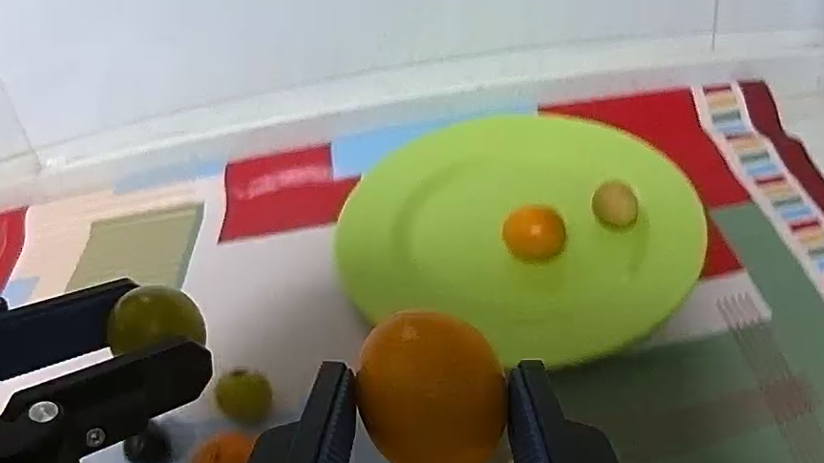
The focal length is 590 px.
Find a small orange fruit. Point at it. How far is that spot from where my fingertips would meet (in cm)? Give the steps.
Where the fingertips would meet: at (435, 381), depth: about 12.9 cm
Small orange fruit: at (536, 228), depth: about 32.0 cm
Ahead = object depth - fingertip depth = 32.0 - 12.9 = 19.1 cm
Right of the fingertips: about 5.7 cm
Down from the fingertips: about -3.1 cm
Straight-line distance = sqrt(ahead^2 + right^2 + down^2) = sqrt(19.1^2 + 5.7^2 + (-3.1)^2) = 20.2 cm
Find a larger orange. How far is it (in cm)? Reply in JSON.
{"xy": [430, 374], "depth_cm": 11.1}
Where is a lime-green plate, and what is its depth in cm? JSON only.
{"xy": [419, 228], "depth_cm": 36.7}
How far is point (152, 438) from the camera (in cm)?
25.0
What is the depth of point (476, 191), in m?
0.39
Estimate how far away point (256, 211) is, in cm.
41.0
